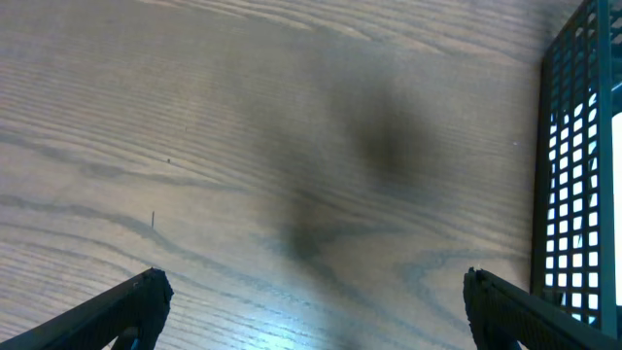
**Question:** How far into the scene is the black basket at x=573, y=249, counting from the camera? Roughly is fine.
**Answer:** 20 centimeters

**Question:** How big is the sideways gap from the hand to the black basket at x=573, y=249, and which way? Roughly is fine.
**Answer:** right: 17 centimeters

